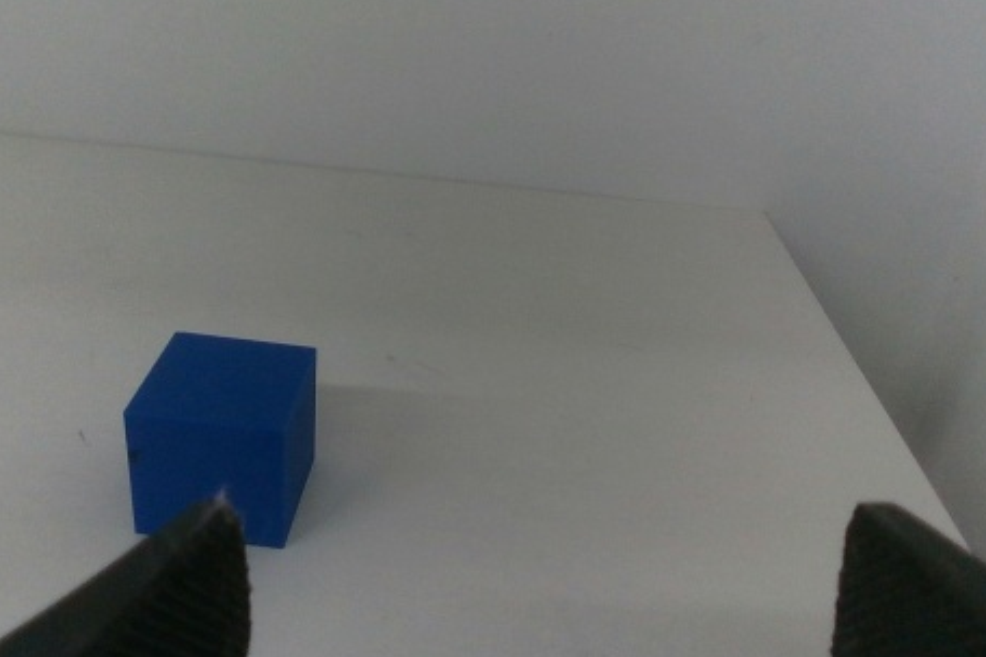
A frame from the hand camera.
* **the blue cube axial distance ahead of gripper:** 186 mm
* **sideways alignment to the blue cube:** left by 97 mm
